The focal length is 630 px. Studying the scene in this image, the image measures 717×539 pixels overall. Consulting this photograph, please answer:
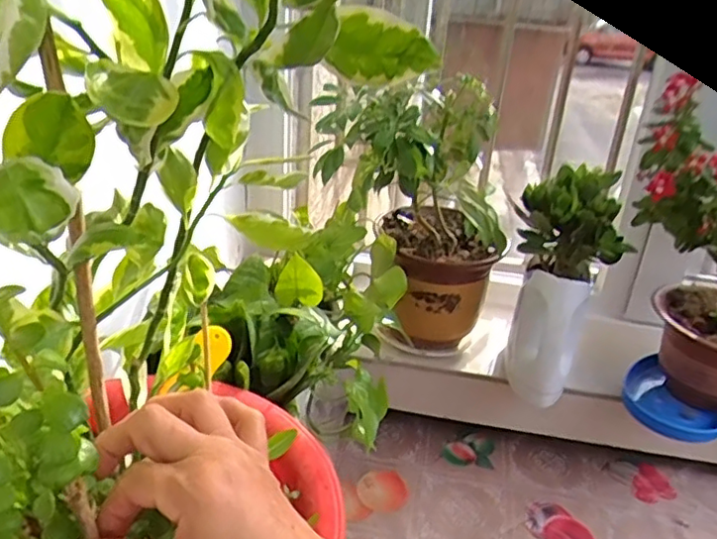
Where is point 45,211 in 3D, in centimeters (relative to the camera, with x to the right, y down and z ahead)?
(-10.9, -2.0, 21.7)

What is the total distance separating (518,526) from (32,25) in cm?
81.1

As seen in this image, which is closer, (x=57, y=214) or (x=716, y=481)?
(x=57, y=214)

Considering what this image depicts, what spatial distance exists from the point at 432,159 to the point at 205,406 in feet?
1.630

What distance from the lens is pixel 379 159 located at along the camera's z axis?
2.498 ft

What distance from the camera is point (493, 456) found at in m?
0.926

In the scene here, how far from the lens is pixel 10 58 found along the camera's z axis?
206 millimetres

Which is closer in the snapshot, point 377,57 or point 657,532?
point 377,57

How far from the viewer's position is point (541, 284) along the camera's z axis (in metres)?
0.800

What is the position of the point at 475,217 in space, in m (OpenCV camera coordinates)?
(0.143, -0.063, 0.763)

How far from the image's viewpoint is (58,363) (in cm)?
27.7

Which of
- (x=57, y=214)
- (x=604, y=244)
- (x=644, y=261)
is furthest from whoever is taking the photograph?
(x=644, y=261)

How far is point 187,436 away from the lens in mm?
313

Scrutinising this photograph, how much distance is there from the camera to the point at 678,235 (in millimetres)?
795

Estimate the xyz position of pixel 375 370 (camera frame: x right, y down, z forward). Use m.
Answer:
(0.025, 0.147, 0.914)

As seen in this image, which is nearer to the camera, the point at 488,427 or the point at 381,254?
the point at 381,254

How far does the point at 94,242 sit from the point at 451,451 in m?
0.764

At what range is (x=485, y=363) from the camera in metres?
1.063

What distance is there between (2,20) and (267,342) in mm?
397

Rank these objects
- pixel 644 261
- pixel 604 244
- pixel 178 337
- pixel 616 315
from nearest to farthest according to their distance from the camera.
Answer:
pixel 178 337 < pixel 604 244 < pixel 644 261 < pixel 616 315

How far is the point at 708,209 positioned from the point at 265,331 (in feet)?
1.835

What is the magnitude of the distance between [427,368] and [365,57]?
687 millimetres

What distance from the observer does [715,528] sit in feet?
2.732
